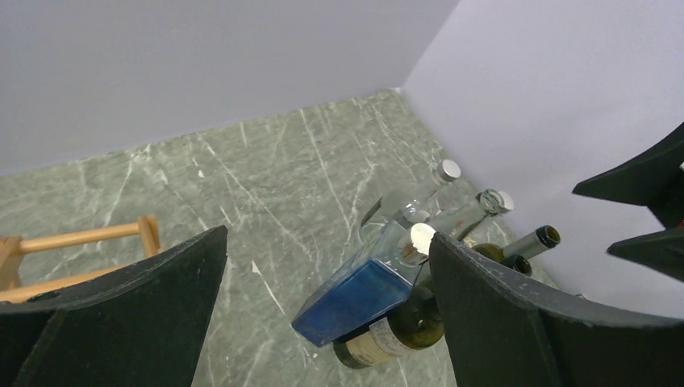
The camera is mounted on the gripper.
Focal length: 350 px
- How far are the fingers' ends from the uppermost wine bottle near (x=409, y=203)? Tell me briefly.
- Around 42.6 centimetres to the uppermost wine bottle near (x=409, y=203).
